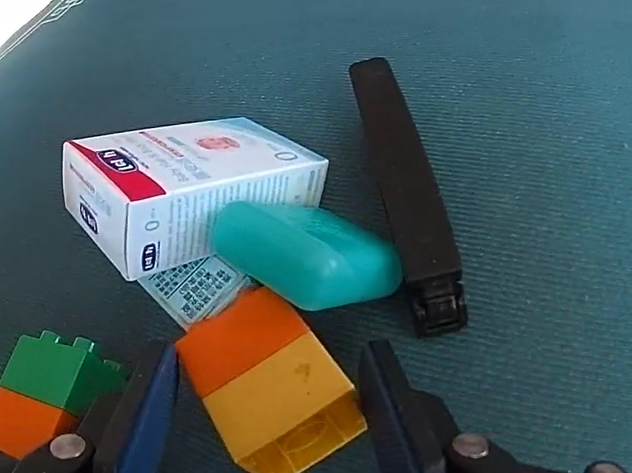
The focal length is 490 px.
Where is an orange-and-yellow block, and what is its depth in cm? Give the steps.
Location: (278, 400)
Edge pixels: (212, 420), (325, 349)
Span in the image = √((325 - 212)² + (420 - 349)²) = 133 px
Physical span ≈ 3.1 cm
Depth = focal length · physical span / span in the image = 490 · 3.1 / 133 = 11.4 cm
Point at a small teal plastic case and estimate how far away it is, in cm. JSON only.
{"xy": [314, 257], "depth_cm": 11.4}
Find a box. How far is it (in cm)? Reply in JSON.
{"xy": [146, 193], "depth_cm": 11.8}
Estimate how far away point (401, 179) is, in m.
0.138
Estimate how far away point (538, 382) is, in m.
0.113
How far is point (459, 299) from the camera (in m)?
0.120
